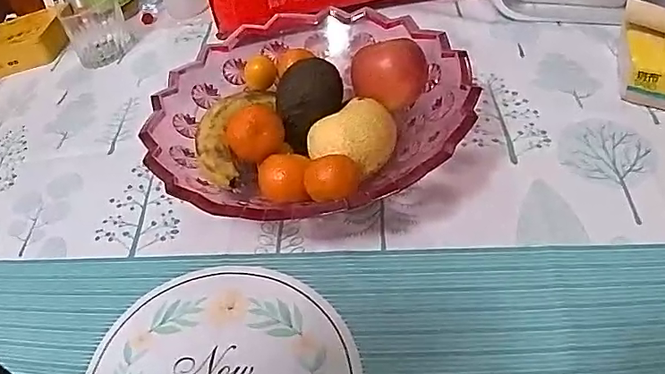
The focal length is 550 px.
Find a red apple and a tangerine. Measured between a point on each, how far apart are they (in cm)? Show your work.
Red apple: at (386, 72), depth: about 42.5 cm
Tangerine: at (257, 132), depth: about 40.7 cm
Gap in the image plane: about 11.5 cm
Depth gap = 42.5 - 40.7 = 1.8 cm
Distance = sqrt(gap in the image plane^2 + depth gap^2) = sqrt(11.5^2 + 1.8^2) = 11.6 cm
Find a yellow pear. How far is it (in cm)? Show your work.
Position in the image: (362, 132)
Edge pixels: (318, 120), (395, 147)
Apparent span = sqrt((395 - 318)^2 + (147 - 120)^2) = 82 px
Real span: about 6.2 cm
Distance = focal length * real span / apparent span = 550 * 6.2 / 82 = 41.6 cm
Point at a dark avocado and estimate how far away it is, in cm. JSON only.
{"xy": [311, 88], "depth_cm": 44.0}
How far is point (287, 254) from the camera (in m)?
0.420
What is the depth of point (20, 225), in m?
0.479
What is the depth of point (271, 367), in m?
0.364
